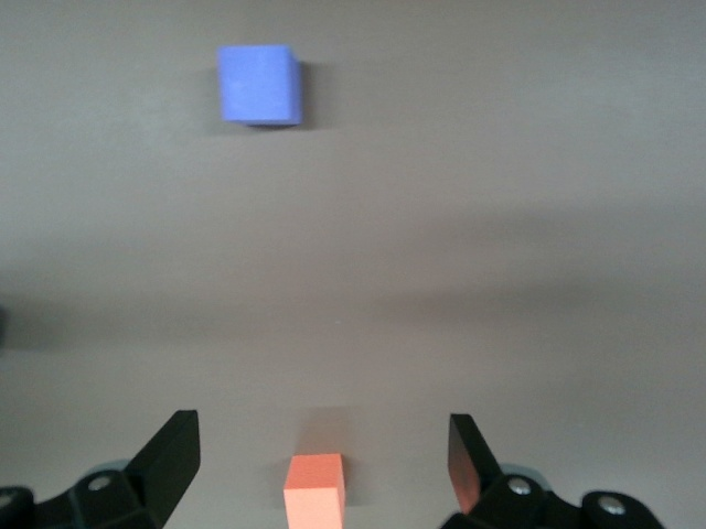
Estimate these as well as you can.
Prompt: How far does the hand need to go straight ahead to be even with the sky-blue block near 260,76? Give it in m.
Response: 0.221 m

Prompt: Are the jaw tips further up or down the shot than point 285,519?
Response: up

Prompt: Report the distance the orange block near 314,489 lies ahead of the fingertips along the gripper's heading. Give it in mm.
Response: 288 mm

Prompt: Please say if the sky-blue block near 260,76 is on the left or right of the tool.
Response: left

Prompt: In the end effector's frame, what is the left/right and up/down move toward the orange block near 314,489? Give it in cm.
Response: left 3.2 cm, down 22.6 cm

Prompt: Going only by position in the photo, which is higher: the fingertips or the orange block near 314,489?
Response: the fingertips

